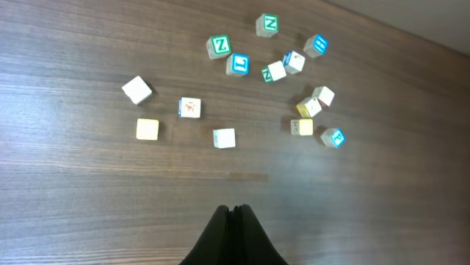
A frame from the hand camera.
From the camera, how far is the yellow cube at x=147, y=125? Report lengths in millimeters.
around 354 mm
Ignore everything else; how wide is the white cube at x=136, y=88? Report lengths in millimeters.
around 31 mm
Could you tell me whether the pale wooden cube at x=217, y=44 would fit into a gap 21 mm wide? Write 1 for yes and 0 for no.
0
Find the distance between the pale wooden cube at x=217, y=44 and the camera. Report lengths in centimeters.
around 39.2 cm
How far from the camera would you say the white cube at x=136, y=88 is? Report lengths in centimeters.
around 34.8 cm
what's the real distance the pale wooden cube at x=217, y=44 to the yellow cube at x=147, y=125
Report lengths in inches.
around 6.8 in
